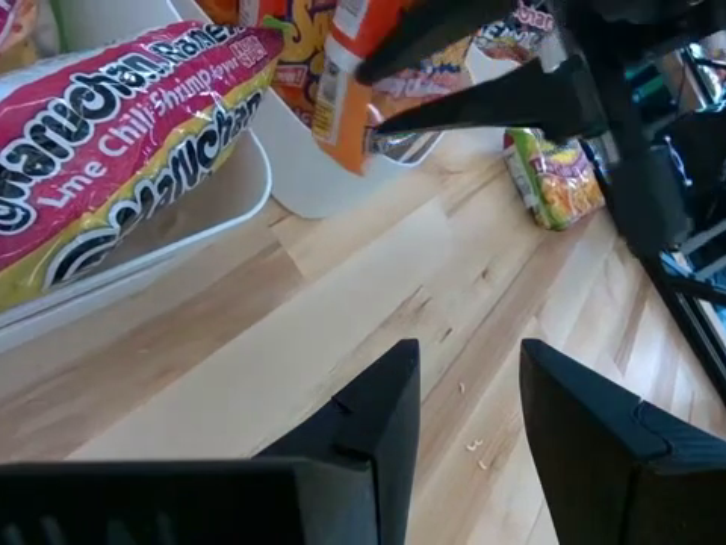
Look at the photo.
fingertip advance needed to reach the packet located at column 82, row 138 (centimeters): 1.7
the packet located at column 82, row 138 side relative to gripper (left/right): left
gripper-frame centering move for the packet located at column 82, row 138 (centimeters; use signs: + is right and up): -8.8, 4.8
